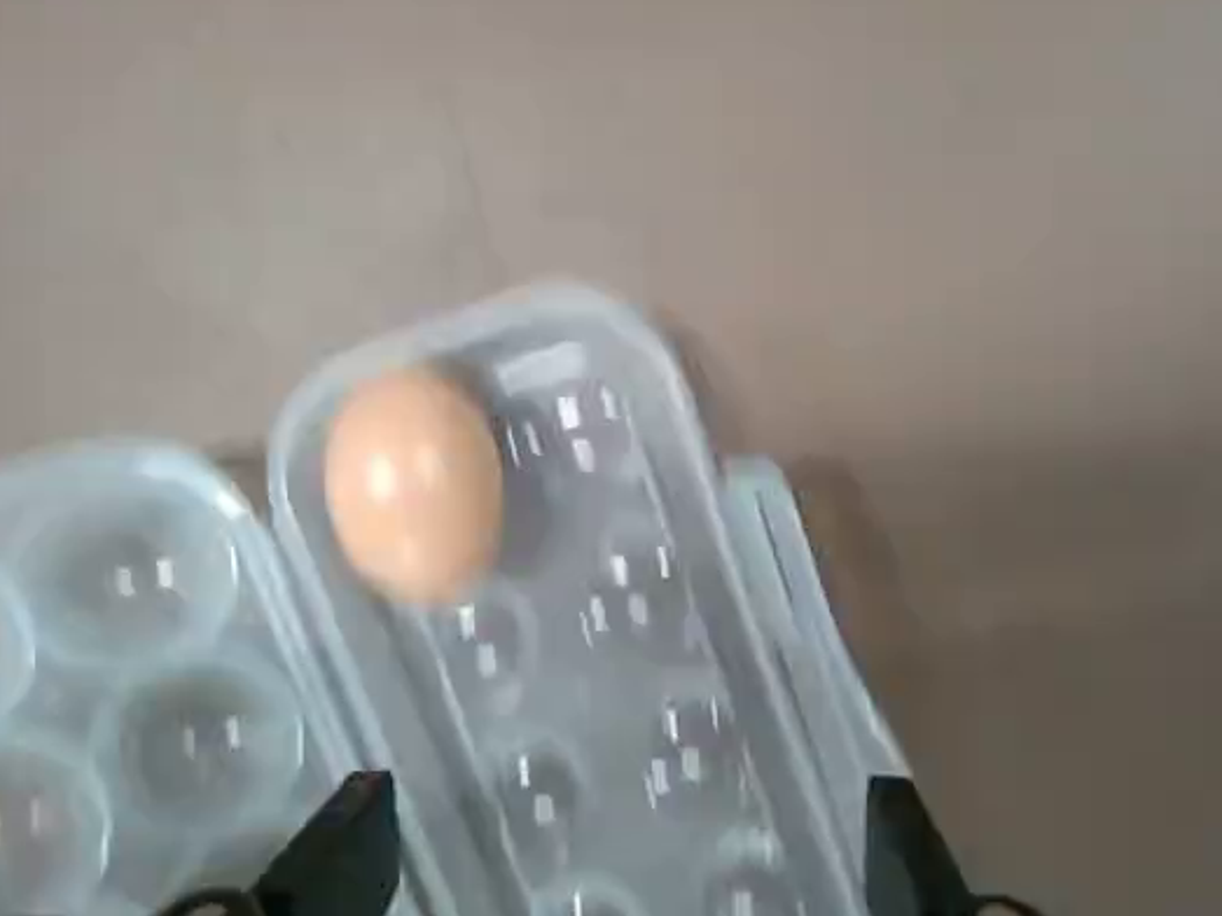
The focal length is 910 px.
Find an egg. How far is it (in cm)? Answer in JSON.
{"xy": [412, 484], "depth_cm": 20.9}
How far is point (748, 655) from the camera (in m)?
0.240
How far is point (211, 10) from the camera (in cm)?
23.5
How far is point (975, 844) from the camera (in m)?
0.255
